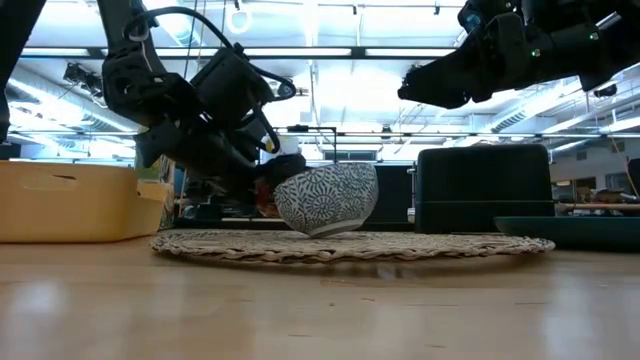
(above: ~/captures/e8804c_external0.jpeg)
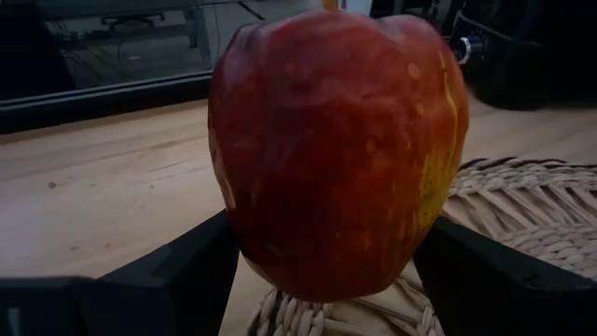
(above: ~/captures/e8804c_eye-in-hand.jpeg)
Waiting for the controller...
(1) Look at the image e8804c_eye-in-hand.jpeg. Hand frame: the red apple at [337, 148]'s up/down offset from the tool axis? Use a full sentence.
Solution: The up/down offset of the red apple at [337, 148] from the tool axis, in the tool frame, is 39 millimetres up.
